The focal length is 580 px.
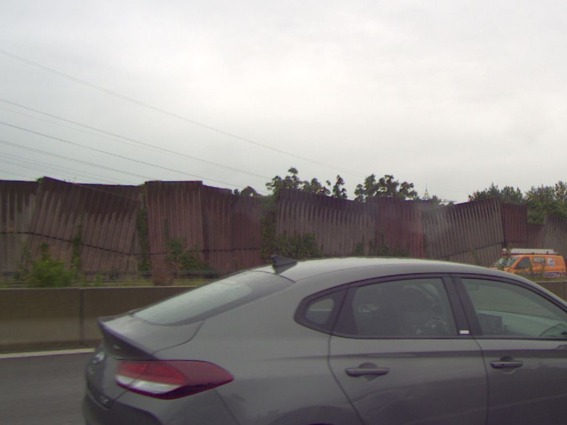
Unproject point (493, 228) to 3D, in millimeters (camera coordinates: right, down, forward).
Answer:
(14715, 1025, 39434)

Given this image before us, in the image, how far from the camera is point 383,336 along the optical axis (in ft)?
10.8

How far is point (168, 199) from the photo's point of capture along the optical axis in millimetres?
31249

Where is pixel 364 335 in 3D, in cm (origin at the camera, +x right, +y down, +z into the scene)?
(43, 62, 302)

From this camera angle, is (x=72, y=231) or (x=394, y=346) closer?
(x=394, y=346)

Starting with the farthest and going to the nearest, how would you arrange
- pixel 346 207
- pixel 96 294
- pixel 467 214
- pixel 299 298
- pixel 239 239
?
pixel 467 214 → pixel 346 207 → pixel 239 239 → pixel 299 298 → pixel 96 294

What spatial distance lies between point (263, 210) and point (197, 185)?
12.8 ft

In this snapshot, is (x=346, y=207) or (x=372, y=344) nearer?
(x=372, y=344)

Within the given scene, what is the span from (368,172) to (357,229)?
8973mm

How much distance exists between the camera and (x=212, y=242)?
3214cm

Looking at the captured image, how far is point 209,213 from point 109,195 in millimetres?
5024

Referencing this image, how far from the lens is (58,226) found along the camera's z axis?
96.1ft

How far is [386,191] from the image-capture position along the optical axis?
43396 mm

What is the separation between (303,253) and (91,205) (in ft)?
37.2

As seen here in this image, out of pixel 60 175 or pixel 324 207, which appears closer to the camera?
pixel 60 175

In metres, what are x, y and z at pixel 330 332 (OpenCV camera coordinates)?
(0.24, 0.58, 2.91)

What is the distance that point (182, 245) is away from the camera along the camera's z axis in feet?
103

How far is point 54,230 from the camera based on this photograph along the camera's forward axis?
29260mm

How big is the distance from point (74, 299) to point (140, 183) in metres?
28.9

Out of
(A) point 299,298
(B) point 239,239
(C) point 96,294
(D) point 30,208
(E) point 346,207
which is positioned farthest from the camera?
(E) point 346,207

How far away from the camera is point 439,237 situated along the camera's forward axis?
37.6m

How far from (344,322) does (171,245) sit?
94.2ft

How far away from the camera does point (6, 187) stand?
28825 millimetres
